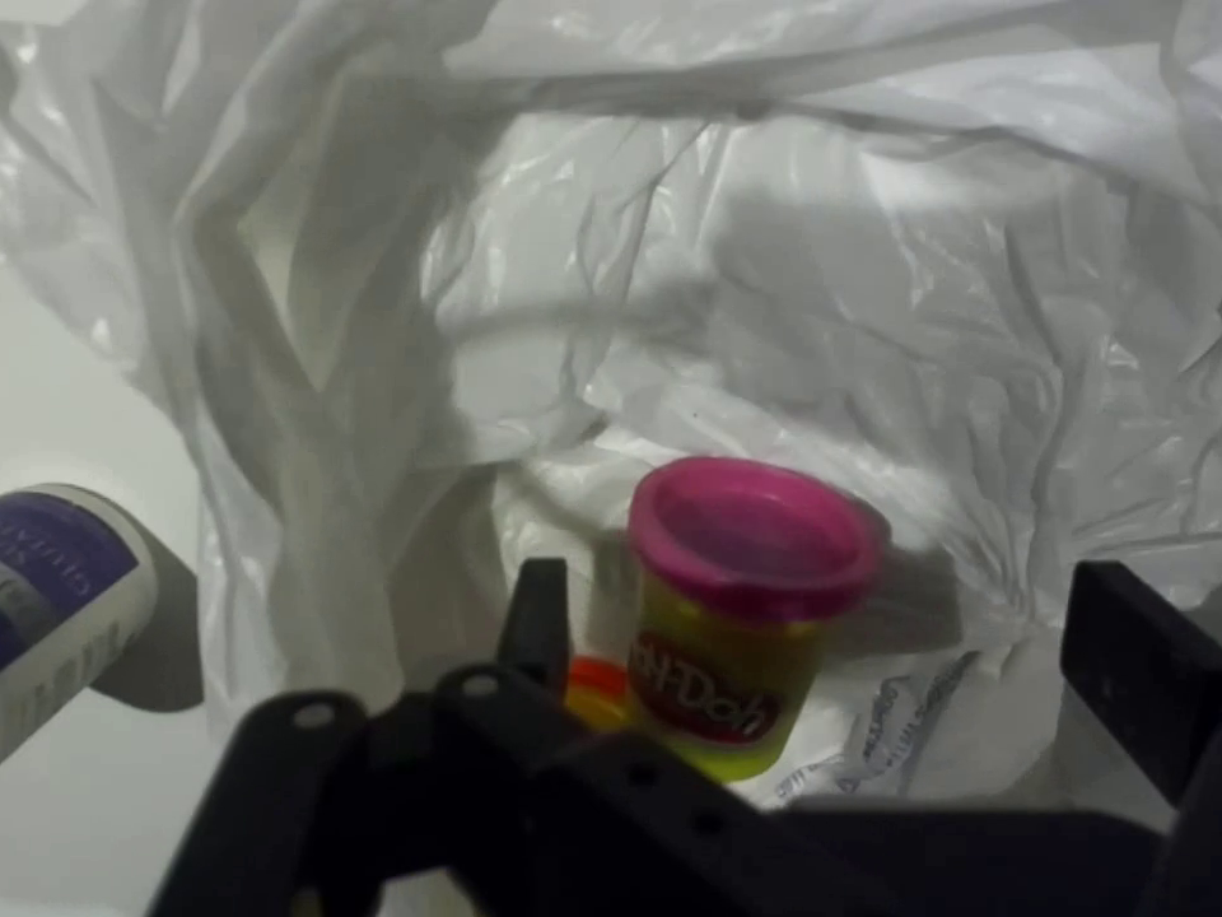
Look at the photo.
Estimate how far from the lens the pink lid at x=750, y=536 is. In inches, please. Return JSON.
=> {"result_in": 7.8}
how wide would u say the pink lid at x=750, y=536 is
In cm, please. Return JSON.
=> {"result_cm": 5.1}
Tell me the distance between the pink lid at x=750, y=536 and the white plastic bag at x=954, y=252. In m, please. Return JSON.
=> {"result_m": 0.072}
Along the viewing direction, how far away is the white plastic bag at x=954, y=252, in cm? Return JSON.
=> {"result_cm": 19.1}
